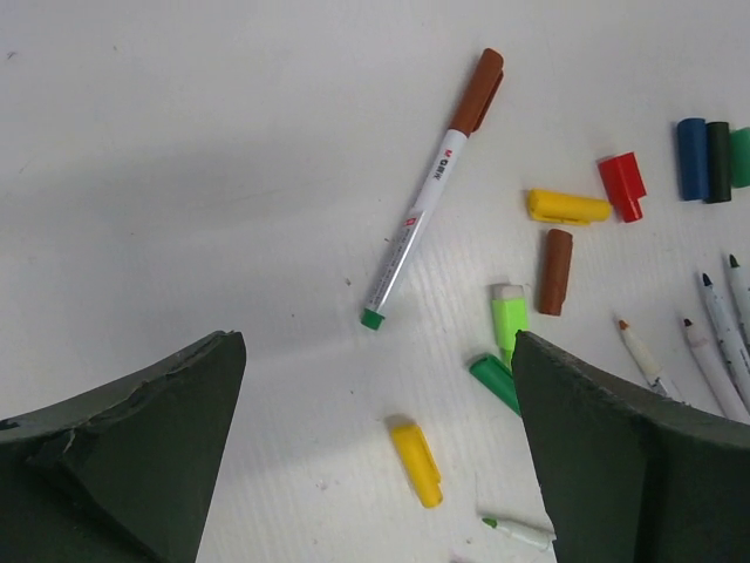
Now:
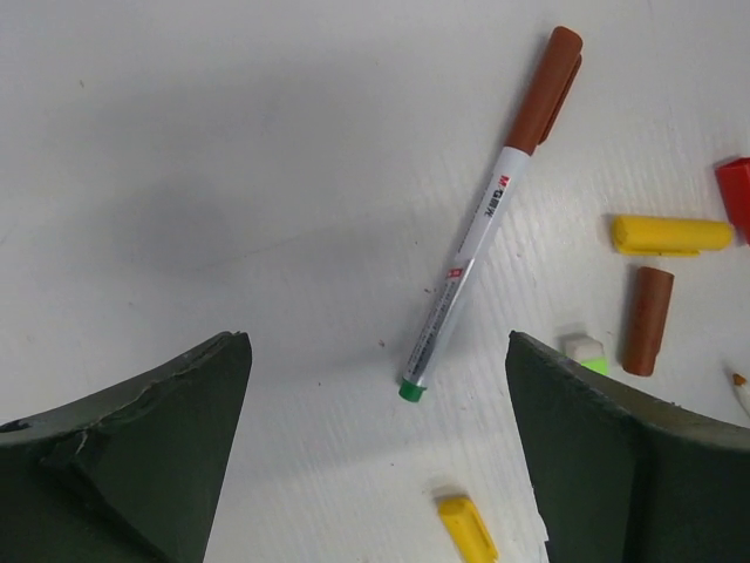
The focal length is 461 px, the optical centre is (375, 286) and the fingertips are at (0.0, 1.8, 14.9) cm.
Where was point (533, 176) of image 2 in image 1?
[468, 156]
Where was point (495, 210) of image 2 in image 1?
[441, 174]
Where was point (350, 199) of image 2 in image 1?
[329, 160]
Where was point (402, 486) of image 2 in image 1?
[359, 413]
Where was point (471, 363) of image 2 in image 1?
[420, 301]
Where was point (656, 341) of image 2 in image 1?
[563, 288]
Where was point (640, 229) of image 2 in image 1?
[547, 198]
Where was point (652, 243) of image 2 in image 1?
[556, 210]
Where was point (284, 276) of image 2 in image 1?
[270, 219]
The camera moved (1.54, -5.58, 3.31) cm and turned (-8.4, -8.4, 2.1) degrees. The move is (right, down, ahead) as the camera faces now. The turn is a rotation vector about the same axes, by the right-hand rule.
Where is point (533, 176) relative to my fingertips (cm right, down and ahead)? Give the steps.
Same point in image 1: (468, 156)
Lens distortion: small
With the camera's turn undone = (468, 156) rotated by (8.4, 8.4, -2.1) degrees = (542, 67)
Parallax in y = 67 − 176 = -109 px
Pixels from centre = 67 − 286 = -219 px
Depth = (focal length × move down − pixels from centre × move ahead) / parallax = (461 × (-5.58) − (-219) × 3.31) / (-109) = (-2572.38 − (-724.89)) / (-109) = -1847.49 / (-109) = 16.9 cm
Right of the camera = (x − centre x) × depth / focal length = (533 − 375) × 16.9 / 461 = 5.8 cm
Down from the camera = (y − centre y) × depth / focal length = (176 − 286) × 16.9 / 461 = -4.0 cm
Offset = (right, down, depth) − fingertips = (5.8, -4.0, 16.9) − (0.0, 1.8, 14.9) = (5.8, -5.8, 2.0) cm
Between the fingers? no
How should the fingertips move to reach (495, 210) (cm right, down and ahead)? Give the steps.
Same point in image 1: (441, 174)
Lens distortion: small
With the camera's turn undone = (441, 174) rotated by (8.4, 8.4, -2.1) degrees = (511, 90)
Parallax in y = 90 − 210 = -120 px
Pixels from centre = 90 − 286 = -196 px
Depth = (focal length × move down − pixels from centre × move ahead) / parallax = (461 × (-5.58) − (-196) × 3.31) / (-120) = (-2572.38 − (-648.76)) / (-120) = -1923.62 / (-120) = 16.0 cm
Right of the camera = (x − centre x) × depth / focal length = (495 − 375) × 16.0 / 461 = 4.2 cm
Down from the camera = (y − centre y) × depth / focal length = (210 − 286) × 16.0 / 461 = -2.6 cm
Offset = (right, down, depth) − fingertips = (4.2, -2.6, 16.0) − (0.0, 1.8, 14.9) = (4.2, -4.4, 1.1) cm
Between the fingers? no
